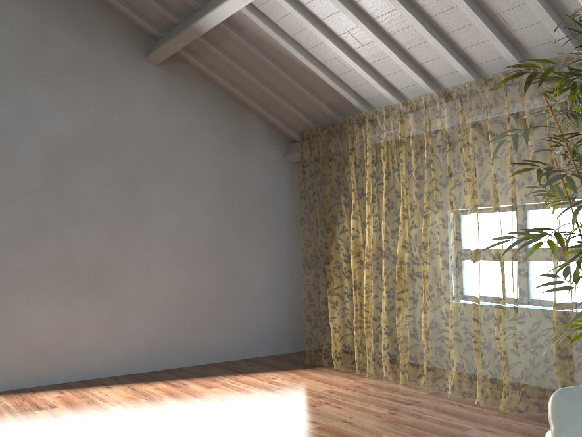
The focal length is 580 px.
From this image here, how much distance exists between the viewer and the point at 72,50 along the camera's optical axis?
18.7ft

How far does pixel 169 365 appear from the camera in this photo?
6.11m

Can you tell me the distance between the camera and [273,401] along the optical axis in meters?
4.71

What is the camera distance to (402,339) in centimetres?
2174

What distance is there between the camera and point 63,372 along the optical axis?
18.0 feet

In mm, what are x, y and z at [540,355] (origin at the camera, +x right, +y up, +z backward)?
(4912, -2694, -11522)

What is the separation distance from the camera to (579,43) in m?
4.14

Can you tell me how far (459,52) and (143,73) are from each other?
10.6ft

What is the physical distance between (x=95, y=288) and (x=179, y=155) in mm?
1652

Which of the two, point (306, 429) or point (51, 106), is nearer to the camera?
point (306, 429)

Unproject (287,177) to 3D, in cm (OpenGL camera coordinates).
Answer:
(-5, 50, -714)

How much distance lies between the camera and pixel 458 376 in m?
12.7

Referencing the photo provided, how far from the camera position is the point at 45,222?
5.45 meters

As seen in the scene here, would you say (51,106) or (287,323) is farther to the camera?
(287,323)

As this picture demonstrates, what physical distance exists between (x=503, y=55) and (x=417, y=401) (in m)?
2.78

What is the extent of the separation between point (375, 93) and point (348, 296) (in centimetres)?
1103

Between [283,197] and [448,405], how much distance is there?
3.32 m

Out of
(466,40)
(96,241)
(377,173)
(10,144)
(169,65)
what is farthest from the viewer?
(377,173)

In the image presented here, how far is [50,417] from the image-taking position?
170 inches

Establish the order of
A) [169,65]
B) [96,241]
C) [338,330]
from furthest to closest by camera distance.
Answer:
[338,330] → [169,65] → [96,241]

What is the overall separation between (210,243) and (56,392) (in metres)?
2.17

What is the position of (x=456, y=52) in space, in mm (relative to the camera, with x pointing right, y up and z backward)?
(1335, 1333, -4686)

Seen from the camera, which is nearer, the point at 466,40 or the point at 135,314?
the point at 466,40
